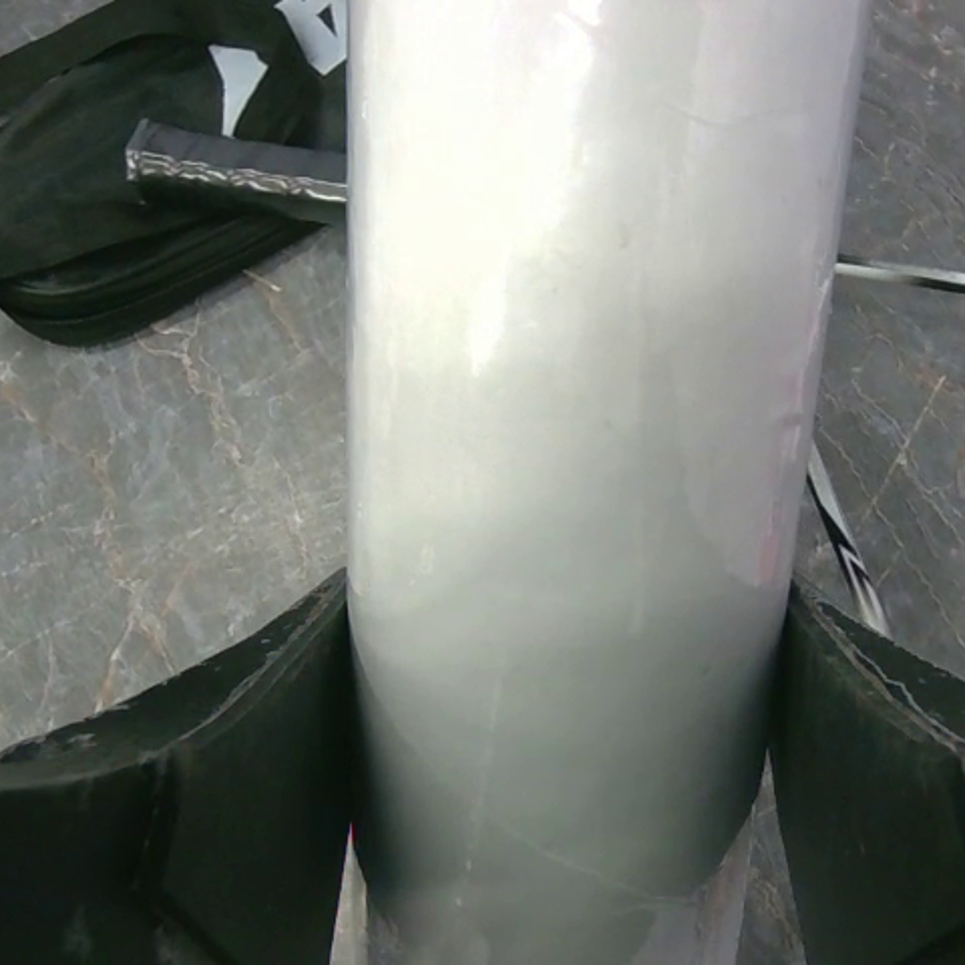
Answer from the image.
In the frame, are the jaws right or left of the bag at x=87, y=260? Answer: right
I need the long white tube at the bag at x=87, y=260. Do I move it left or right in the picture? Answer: left
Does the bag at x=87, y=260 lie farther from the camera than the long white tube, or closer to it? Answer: farther
